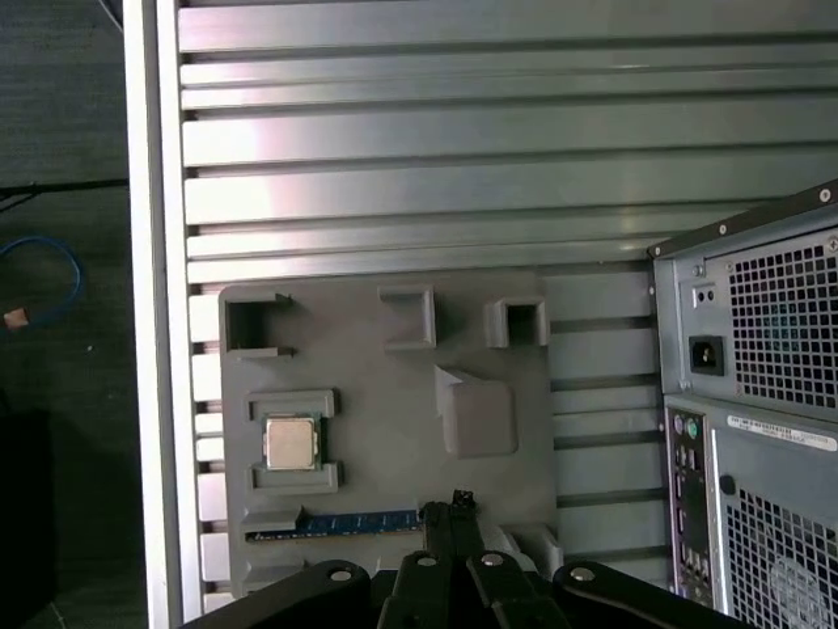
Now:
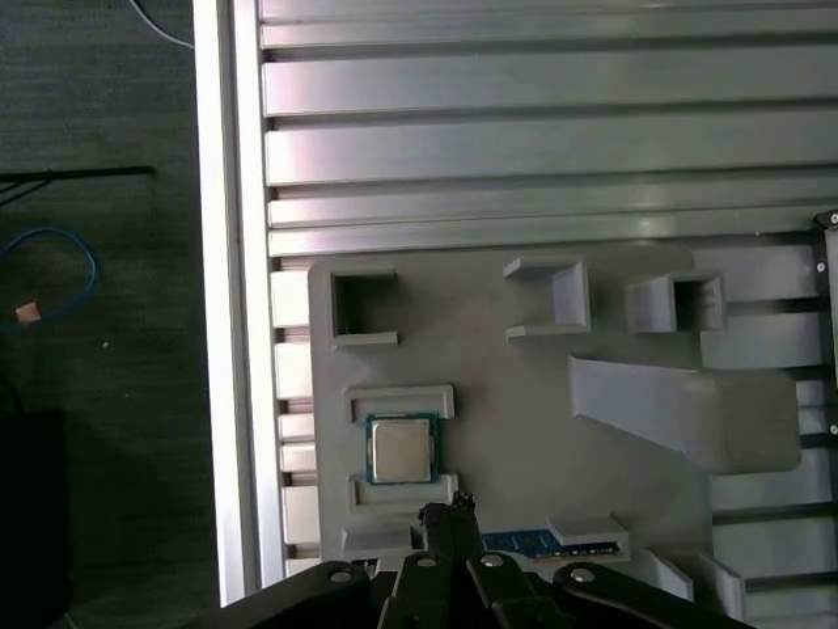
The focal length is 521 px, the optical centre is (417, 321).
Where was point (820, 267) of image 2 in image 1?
[651, 291]
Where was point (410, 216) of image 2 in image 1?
[304, 249]
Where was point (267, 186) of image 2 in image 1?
[187, 225]
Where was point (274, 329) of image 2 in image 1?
[192, 344]
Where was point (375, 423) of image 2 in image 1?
[268, 421]
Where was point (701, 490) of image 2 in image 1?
[547, 478]
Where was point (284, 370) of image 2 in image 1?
[201, 377]
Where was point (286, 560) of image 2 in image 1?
[201, 534]
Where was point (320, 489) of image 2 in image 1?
[226, 476]
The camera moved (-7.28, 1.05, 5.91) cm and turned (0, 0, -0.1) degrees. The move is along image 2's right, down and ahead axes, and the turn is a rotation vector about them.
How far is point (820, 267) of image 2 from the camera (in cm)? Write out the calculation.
Match in image 1: (651, 291)
Lens distortion: small
With the camera's turn undone = (651, 291) rotated by (0, 0, 0.1) degrees = (651, 291)
Parallax in x = 651 - 820 = -169 px
Pixels from centre = 651 - 417 = 234 px
Depth = (focal length * move right - pixels from centre * move ahead) / parallax = (521 * (-7.28) - 234 * 5.91) / (-169) = (-3792.88 - 1382.94) / (-169) = -5175.82 / (-169) = 30.6 cm
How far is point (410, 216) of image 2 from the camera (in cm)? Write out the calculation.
Match in image 1: (304, 249)
Lens distortion: small
With the camera's turn undone = (304, 249) rotated by (0, 0, 0.1) degrees = (304, 249)
Parallax in x = 304 - 410 = -106 px
Pixels from centre = 304 - 417 = -113 px
Depth = (focal length * move right - pixels from centre * move ahead) / parallax = (521 * (-7.28) - (-113) * 5.91) / (-106) = (-3792.88 - (-667.83)) / (-106) = -3125.05 / (-106) = 29.5 cm
